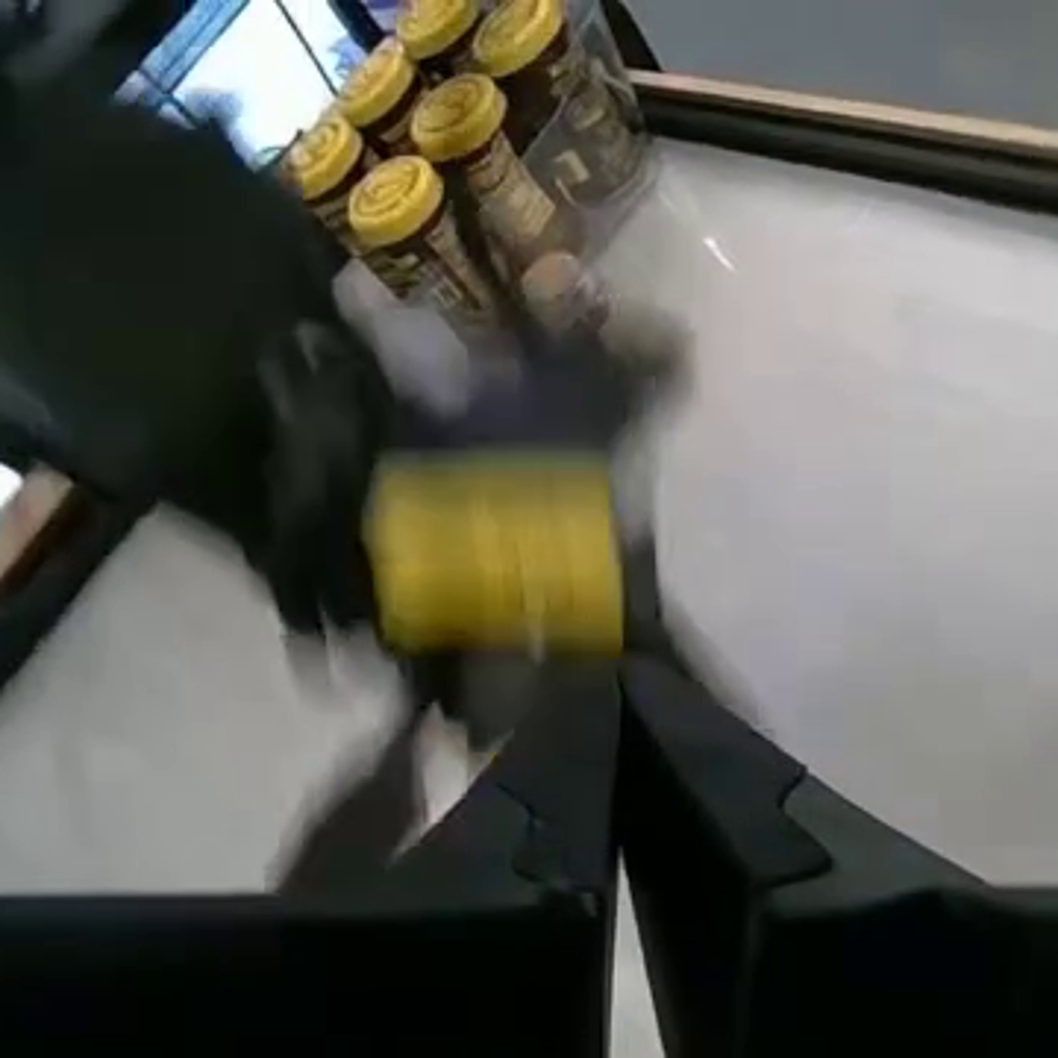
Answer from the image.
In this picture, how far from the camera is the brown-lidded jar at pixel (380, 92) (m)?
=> 0.527 m
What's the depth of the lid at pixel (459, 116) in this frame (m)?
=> 0.468 m
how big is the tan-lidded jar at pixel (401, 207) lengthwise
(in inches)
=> 2.9 in
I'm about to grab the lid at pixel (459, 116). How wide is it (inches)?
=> 1.9 in
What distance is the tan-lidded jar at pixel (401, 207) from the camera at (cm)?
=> 45.8 cm
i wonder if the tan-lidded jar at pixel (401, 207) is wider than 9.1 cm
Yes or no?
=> No
